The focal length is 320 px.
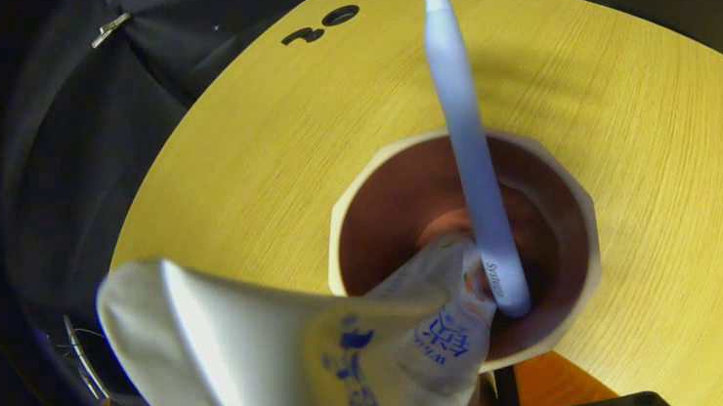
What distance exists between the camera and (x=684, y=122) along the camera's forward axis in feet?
0.48

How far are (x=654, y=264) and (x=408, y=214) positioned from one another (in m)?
0.17

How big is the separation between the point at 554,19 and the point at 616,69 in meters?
0.10

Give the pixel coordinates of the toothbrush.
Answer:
(461, 122)

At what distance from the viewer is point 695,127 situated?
14.0 cm

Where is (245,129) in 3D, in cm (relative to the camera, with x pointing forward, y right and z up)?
(33.6, -13.7, 9.0)

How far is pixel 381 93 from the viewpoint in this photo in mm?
273

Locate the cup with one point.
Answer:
(564, 215)

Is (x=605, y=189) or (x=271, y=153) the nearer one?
(x=605, y=189)

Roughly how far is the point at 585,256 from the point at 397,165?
64 millimetres

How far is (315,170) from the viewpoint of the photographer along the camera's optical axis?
0.882 feet

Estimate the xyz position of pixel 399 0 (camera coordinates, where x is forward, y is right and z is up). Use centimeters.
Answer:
(33.6, 2.6, 29.9)

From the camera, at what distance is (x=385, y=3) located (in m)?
0.34

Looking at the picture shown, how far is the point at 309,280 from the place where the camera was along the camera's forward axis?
23.5 centimetres

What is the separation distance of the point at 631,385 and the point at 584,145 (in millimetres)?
202

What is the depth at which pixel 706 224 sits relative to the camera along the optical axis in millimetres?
119

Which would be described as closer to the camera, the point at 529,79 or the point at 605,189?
the point at 605,189

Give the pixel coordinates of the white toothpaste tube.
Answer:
(295,376)

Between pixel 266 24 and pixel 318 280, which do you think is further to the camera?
pixel 266 24

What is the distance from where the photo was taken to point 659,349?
0.11 metres
